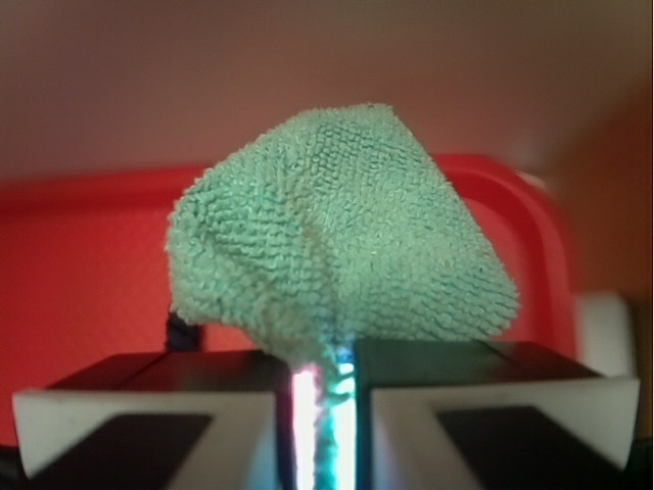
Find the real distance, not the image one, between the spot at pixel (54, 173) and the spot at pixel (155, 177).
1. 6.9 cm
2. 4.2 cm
1
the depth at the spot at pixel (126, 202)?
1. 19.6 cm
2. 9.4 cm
1
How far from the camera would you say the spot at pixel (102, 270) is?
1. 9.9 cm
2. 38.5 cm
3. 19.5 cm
3
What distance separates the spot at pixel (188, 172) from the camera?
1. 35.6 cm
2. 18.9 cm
2
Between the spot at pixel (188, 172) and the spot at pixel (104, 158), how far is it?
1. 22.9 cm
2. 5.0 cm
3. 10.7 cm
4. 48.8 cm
2
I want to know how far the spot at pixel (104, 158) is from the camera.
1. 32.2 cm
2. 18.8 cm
2
